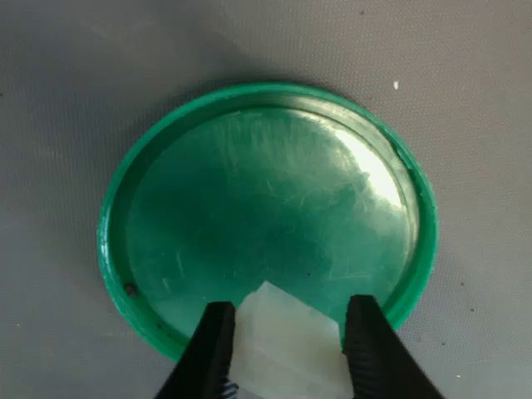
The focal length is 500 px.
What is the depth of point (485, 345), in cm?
15.9
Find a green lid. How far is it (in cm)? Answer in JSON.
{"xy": [278, 183], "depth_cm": 13.4}
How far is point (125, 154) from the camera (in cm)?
12.9
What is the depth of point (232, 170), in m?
0.132
